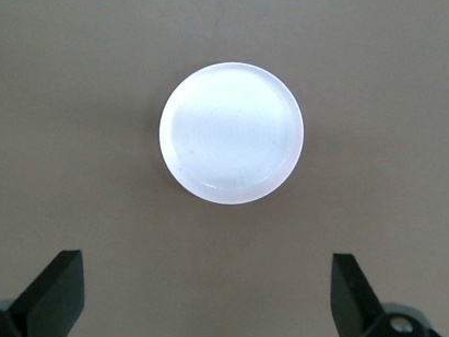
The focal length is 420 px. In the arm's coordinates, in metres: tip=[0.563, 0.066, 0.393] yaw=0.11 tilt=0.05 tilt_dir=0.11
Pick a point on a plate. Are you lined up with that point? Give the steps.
Plate: pixel (231, 124)
Going straight down, the gripper lands at: (214, 121)
Offset right in the picture ≈ 0.022 m
Offset up in the picture ≈ -0.004 m
Picture right, in the arm's axes = (cos(yaw), sin(yaw)) = (cos(0.11), sin(0.11)) = (0.994, 0.110)
Picture up, in the arm's axes = (-sin(yaw), cos(yaw)) = (-0.110, 0.994)
Move = offset right * picture right + offset up * picture up = 0.022 * (0.994, 0.110) + (-0.004) * (-0.110, 0.994) = (0.022, -0.002) m
Goal = tip + move = (0.563, 0.066) + (0.022, -0.002) = (0.585, 0.064) m
Length of the move = sqrt(0.022^2 + (-0.002)^2) = 0.022 m
Lined up (within 0.02 m)? 0.022 >= 0.02, so no
